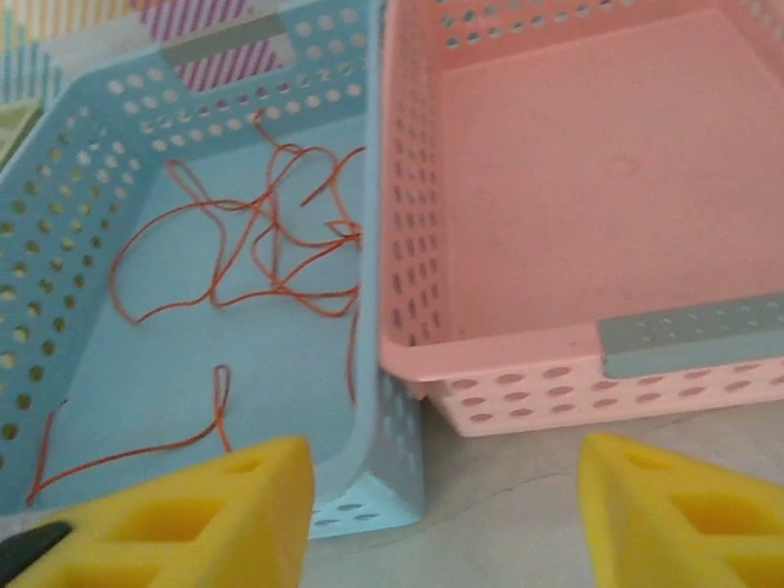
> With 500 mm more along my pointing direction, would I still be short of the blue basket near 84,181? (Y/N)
N
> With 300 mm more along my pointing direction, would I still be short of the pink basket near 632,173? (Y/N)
N
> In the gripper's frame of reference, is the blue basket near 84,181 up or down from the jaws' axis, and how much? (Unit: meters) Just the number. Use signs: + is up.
-0.030
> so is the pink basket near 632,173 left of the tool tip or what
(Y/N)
N
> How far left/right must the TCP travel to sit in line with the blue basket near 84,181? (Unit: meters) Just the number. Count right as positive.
-0.217
